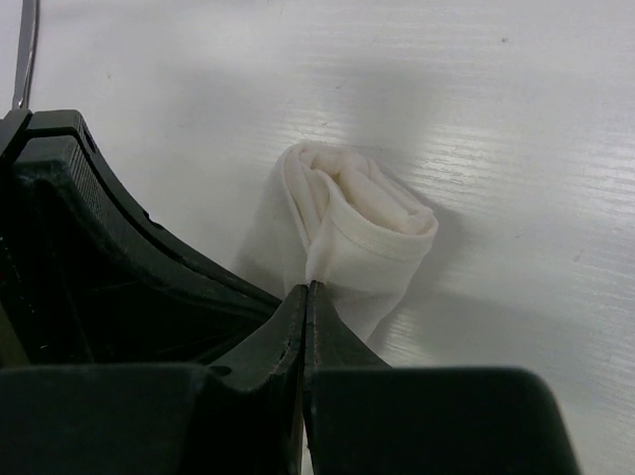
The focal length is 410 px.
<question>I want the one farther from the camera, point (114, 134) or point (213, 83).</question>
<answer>point (114, 134)</answer>
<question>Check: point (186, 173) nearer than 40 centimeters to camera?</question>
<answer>yes</answer>
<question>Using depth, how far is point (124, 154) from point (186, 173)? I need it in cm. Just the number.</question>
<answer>5.3</answer>
